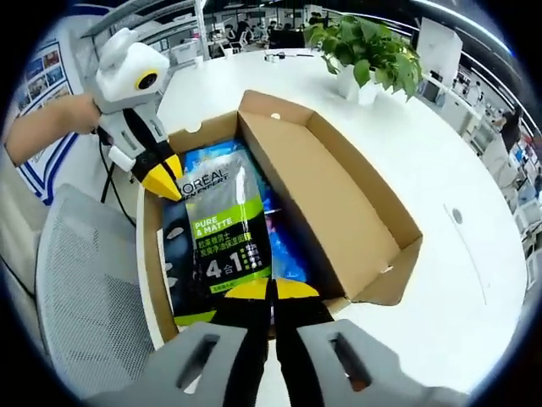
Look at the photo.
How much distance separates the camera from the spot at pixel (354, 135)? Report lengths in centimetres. 36.0 centimetres or so.
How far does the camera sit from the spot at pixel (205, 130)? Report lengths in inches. It's 10.2 inches away.
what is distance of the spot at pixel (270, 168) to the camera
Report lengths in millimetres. The spot at pixel (270, 168) sits about 195 millimetres away.
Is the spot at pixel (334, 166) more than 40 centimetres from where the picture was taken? no
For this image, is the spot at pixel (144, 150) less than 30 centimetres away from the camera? yes
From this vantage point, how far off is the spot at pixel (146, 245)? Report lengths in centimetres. 14.3 centimetres, roughly.
